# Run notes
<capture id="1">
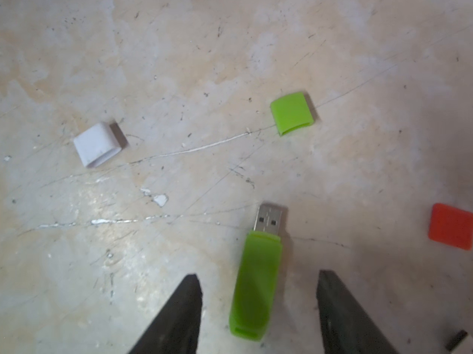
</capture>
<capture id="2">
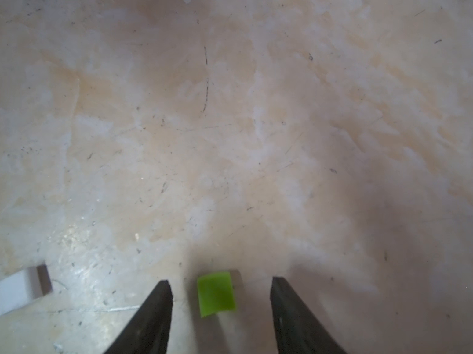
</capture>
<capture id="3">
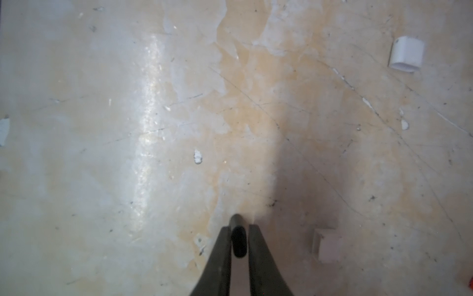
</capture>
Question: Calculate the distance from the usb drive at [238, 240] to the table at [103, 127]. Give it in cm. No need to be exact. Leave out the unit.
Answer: 10

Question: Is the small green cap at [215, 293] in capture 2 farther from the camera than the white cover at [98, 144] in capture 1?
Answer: no

